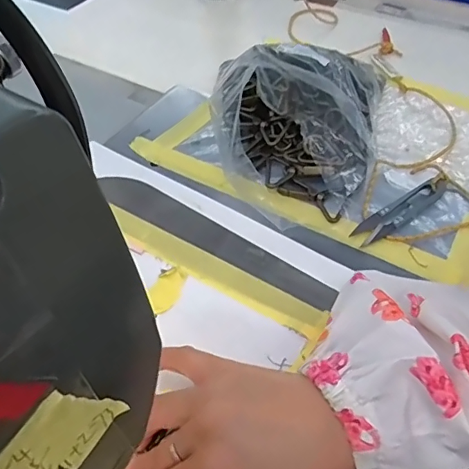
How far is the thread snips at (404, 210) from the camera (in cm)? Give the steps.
Opposite edges: (350, 236), (445, 177)
True size ≈ 9.4 cm
Apparent size = sqrt((445 - 350)^2 + (236 - 177)^2) = 112 px
Focal length ≈ 490 px
Depth = focal length * true size / apparent size = 490 * 9.4 / 112 = 41.1 cm
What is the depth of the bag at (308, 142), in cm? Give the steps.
Opposite edges: (327, 48), (327, 219)
True size ≈ 15.4 cm
Apparent size = 219 - 48 = 171 px
Depth = focal length * true size / apparent size = 490 * 15.4 / 171 = 44.1 cm
